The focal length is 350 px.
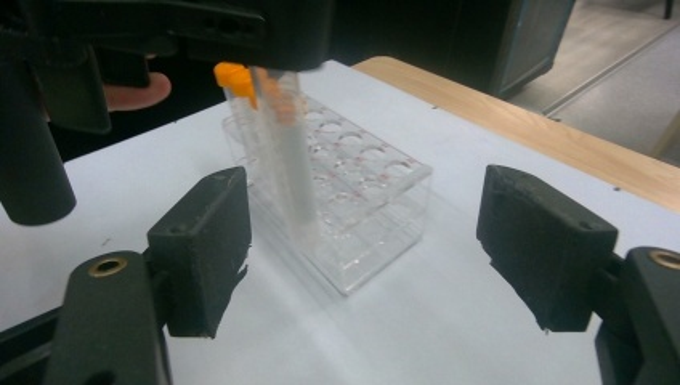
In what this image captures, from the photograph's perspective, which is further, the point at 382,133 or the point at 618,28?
the point at 618,28

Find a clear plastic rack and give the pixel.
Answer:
(361, 217)

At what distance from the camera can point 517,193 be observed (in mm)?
89

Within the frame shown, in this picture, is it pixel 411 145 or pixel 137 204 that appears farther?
pixel 411 145

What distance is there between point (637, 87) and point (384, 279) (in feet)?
7.302

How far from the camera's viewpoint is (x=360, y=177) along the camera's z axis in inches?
9.01

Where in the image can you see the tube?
[291,172]

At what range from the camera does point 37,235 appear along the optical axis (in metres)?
0.299

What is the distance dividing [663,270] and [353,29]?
1.506 m

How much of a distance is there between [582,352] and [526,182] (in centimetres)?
18.0

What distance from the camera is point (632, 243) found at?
0.261 m

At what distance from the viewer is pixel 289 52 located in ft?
0.331

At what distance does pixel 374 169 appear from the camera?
23.3cm

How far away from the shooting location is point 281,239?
0.285 metres

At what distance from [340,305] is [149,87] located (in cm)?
17.3

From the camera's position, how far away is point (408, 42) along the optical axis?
138.3 centimetres

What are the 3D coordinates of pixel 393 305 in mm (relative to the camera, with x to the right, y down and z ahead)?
(37, 77, 237)

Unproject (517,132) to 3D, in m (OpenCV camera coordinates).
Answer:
(0.208, -0.070, 0.407)
